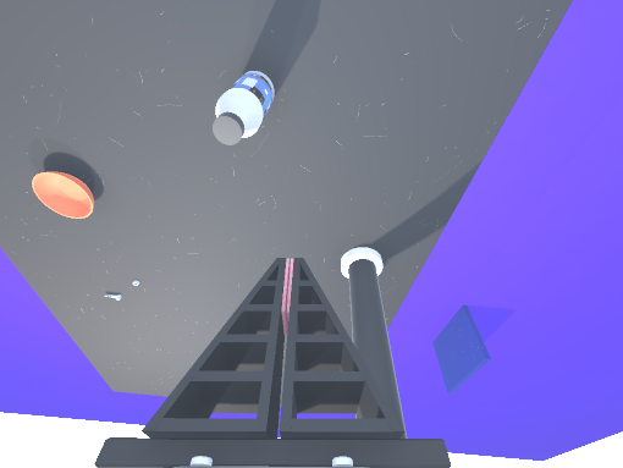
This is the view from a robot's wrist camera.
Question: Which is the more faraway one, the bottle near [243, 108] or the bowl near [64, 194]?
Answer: the bowl

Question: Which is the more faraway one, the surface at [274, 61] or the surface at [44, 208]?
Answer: the surface at [44, 208]

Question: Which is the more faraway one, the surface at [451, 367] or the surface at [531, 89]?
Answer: the surface at [451, 367]

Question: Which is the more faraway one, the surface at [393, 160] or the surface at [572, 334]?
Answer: the surface at [572, 334]

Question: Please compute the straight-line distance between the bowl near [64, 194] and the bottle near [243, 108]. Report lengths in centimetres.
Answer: 46 cm

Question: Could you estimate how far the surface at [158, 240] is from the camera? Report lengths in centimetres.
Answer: 61 cm

